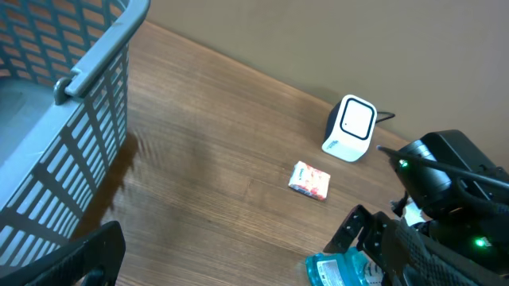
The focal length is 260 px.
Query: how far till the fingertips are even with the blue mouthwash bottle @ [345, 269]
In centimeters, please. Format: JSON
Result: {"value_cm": 16.9}
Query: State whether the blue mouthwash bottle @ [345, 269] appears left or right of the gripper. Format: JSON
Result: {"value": "right"}
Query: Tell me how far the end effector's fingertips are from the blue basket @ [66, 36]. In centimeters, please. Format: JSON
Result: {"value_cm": 40.8}
